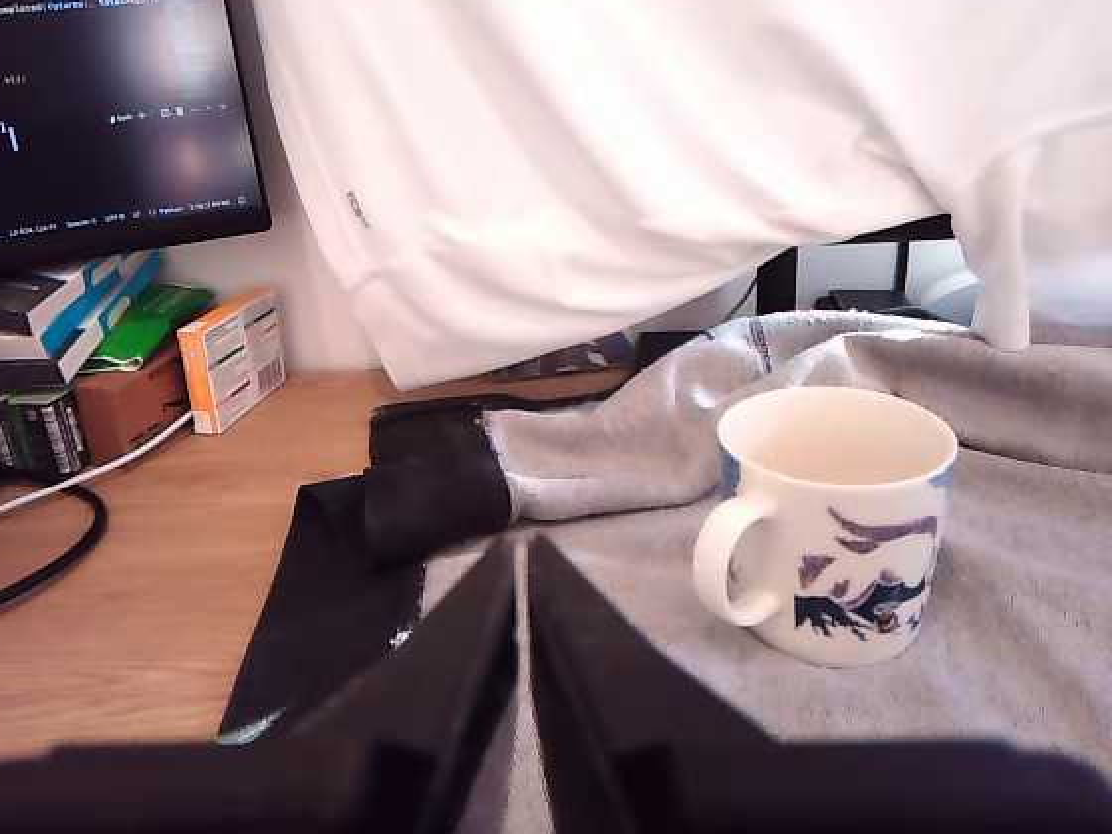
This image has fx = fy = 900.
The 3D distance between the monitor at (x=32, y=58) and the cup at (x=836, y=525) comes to 0.461 metres.
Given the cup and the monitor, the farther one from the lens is the monitor.
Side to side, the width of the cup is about 0.076 metres.
